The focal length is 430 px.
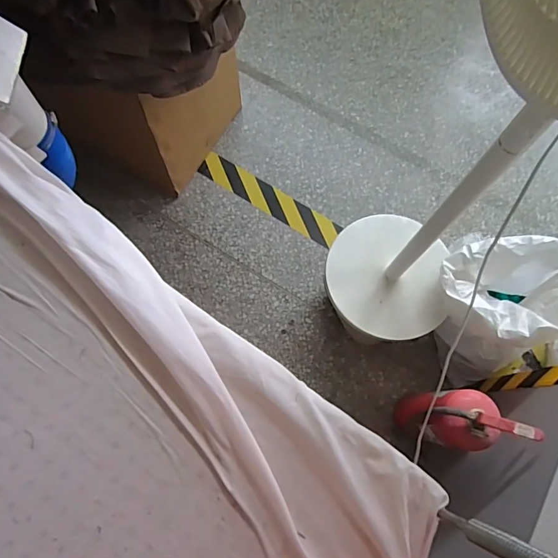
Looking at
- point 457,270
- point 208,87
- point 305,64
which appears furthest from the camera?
point 305,64

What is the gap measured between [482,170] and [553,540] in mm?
640

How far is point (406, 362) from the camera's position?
139.5cm

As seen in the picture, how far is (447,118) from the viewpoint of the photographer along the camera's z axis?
166.7 cm

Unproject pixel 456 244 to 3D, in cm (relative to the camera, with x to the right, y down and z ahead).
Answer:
(48.7, -9.5, 117.6)

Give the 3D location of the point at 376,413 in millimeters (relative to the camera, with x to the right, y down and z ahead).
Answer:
(297, 409, 1301)

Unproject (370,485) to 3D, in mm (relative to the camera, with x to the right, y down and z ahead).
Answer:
(93, 211, 436)

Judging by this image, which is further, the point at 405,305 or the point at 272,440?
the point at 405,305

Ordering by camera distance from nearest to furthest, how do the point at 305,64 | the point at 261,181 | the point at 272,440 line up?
the point at 272,440
the point at 261,181
the point at 305,64

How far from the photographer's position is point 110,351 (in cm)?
48.2

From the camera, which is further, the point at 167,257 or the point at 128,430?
the point at 167,257

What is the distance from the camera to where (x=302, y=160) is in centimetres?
159.4

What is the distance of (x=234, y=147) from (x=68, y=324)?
123.5cm

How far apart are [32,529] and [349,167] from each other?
1428 mm

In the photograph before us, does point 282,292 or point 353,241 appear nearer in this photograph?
point 353,241

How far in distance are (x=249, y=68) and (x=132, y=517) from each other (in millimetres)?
1678

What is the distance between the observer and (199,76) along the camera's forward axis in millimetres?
1008

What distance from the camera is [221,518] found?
433mm

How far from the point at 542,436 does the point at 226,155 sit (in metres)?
1.282

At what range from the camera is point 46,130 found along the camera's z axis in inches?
26.57

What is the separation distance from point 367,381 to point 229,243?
0.643 meters

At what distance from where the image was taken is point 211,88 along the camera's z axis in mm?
1382

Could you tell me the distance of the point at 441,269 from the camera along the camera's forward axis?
1074mm
